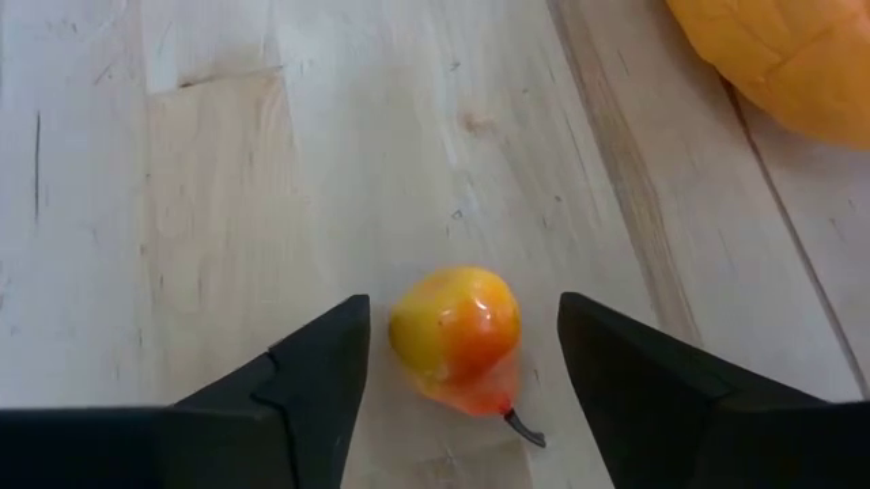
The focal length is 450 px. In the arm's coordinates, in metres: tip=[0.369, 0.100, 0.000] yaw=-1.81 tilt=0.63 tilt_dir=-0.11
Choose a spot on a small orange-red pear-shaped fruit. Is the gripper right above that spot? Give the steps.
Small orange-red pear-shaped fruit: pixel (456, 333)
Spot straight below the gripper: (476, 317)
Error right in the picture: about -0.005 m
Error up in the picture: about -0.005 m
Picture right, in the arm's axes = (cos(yaw), sin(yaw)) = (cos(-1.81), sin(-1.81)) = (-0.237, -0.972)
Picture up, in the arm's axes = (-sin(yaw), cos(yaw)) = (0.972, -0.237)
Move = error right * picture right + error up * picture up = -0.005 * (-0.237, -0.972) + (-0.005) * (0.972, -0.237) = (-0.004, 0.006) m
Goal = tip + move = (0.369, 0.100) + (-0.004, 0.006) = (0.365, 0.106) m
Distance to move = sqrt((-0.004)^2 + 0.006^2) = 0.007 m
Lined up (within 0.02 m)? 0.007 < 0.02, so yes
